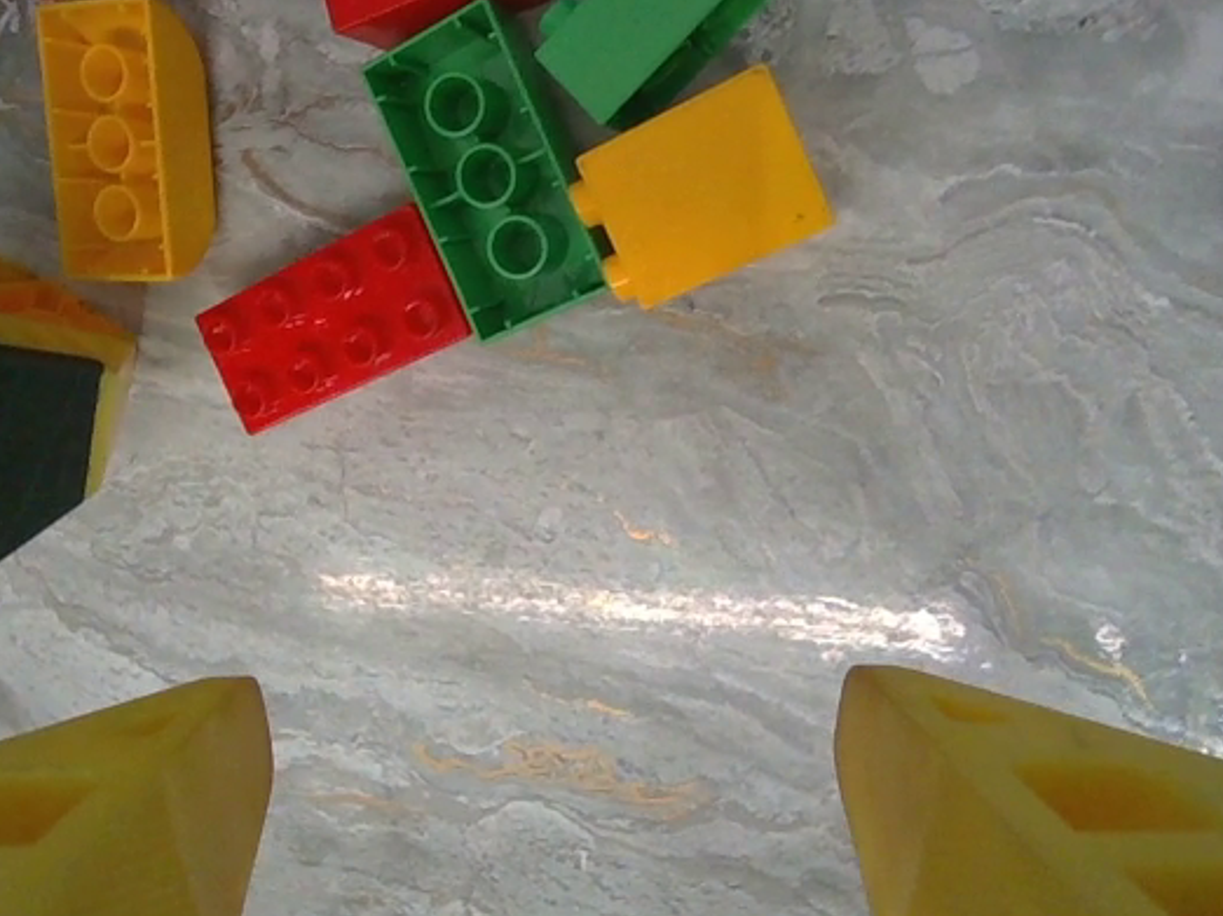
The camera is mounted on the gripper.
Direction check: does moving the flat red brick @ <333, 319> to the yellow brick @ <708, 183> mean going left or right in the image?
right

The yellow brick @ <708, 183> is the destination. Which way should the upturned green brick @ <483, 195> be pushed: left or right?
right

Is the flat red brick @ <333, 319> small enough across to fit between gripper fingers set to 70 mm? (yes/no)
yes

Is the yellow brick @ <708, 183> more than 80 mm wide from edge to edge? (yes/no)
no

